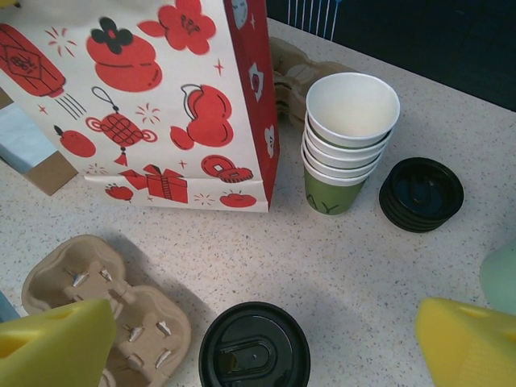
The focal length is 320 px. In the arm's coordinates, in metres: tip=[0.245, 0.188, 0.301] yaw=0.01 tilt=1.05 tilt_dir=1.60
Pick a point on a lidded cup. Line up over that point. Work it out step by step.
Lidded cup: at (255, 347)
Where the gripper would land: (273, 369)
Error right in the image ≈ -0.014 m
Error up in the image ≈ 0.015 m
Image right, in the arm's axes = (cos(yaw), sin(yaw)) = (cos(0.01), sin(0.01)) = (1.000, 0.010)
Image up, in the arm's axes = (-sin(yaw), cos(yaw)) = (-0.010, 1.000)
Move = error right × image right + error up × image up = -0.014 × (1.000, 0.010) + 0.015 × (-0.010, 1.000) = (-0.014, 0.015) m
New position = tip + move = (0.245, 0.188) + (-0.014, 0.015) = (0.231, 0.203) m
Length of the move = √((-0.014)² + 0.015²) = 0.021 m
Already lined up (within 0.02 m)? 0.021 ≥ 0.02, so no
